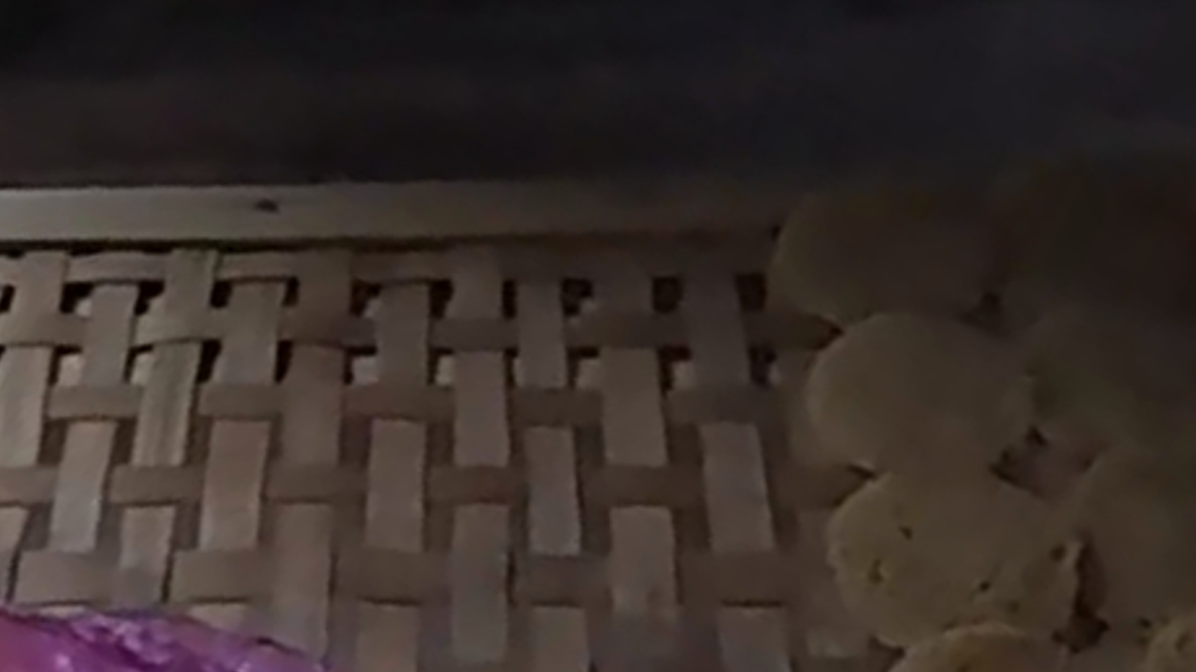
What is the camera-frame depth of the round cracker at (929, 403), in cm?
68.6
